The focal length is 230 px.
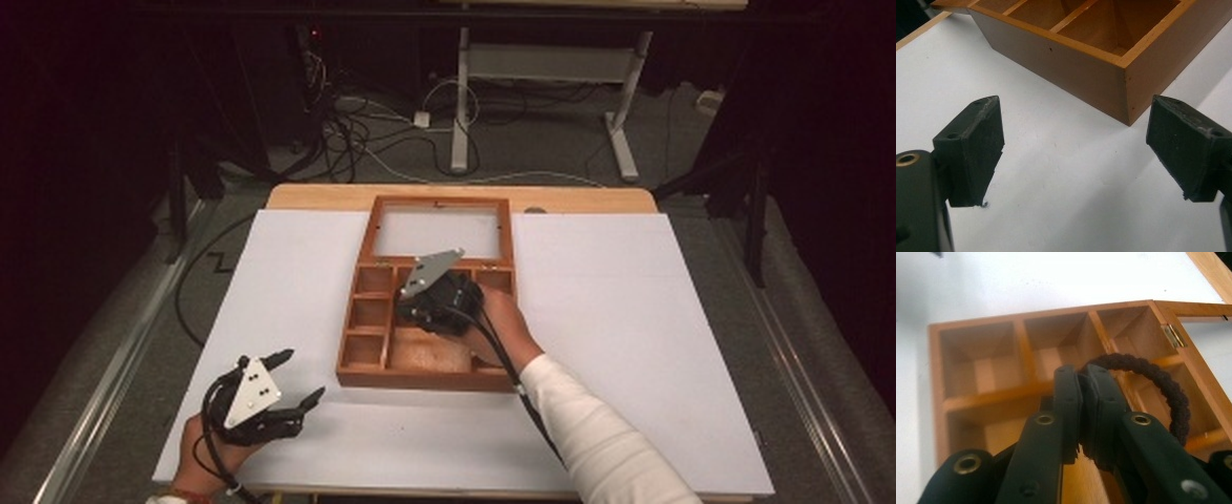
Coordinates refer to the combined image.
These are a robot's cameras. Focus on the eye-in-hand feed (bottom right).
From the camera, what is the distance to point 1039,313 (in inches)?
7.10

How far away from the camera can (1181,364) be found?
0.613 feet

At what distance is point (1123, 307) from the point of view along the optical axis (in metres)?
0.202

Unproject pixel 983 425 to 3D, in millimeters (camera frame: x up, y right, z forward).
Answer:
(-38, -63, 179)

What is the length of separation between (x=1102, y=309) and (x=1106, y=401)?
0.136 m

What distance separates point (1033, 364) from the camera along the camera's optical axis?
6.27 inches

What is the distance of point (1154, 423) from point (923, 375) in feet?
0.635

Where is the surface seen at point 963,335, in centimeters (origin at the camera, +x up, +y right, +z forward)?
(3.2, -7.5, 17.0)

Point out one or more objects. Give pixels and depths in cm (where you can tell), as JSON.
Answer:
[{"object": "wooden box", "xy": [936, 394], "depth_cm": 13.7}, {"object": "dark hair band", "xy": [1168, 385]}]

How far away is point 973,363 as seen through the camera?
20.3 cm

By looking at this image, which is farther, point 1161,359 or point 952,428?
point 1161,359

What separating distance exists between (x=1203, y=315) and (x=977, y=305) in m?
0.235

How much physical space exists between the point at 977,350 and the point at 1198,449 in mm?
184

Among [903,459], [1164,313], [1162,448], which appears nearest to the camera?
[1162,448]

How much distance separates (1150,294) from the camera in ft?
0.972

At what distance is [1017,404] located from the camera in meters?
0.157

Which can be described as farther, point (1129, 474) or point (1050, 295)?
point (1050, 295)

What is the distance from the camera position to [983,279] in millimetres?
255
